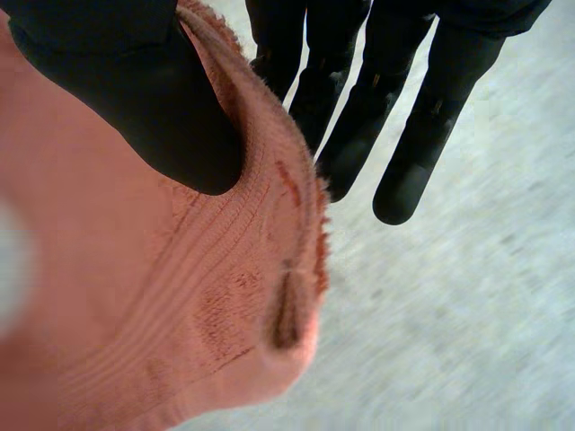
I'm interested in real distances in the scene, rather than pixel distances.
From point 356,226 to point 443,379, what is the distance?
0.255 meters

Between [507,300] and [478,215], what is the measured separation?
12.9cm

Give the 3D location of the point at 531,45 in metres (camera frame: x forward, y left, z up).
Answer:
(0.520, -0.367, 0.248)

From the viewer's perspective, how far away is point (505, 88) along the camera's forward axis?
519 mm

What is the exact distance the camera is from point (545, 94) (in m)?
0.521

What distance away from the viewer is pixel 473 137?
20.32 inches

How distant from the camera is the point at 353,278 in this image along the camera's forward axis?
50.0 centimetres

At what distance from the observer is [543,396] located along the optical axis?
502 mm

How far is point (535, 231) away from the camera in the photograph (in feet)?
1.691

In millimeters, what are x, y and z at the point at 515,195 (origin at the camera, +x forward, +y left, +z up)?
(517, -340, 25)

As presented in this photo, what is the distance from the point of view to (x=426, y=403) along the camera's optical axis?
19.66 inches

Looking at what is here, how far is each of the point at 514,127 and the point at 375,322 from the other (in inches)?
13.96

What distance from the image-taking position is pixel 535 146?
0.520 m

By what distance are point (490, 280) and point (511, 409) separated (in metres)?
0.184

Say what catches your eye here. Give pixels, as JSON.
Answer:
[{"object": "towel", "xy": [136, 305]}]
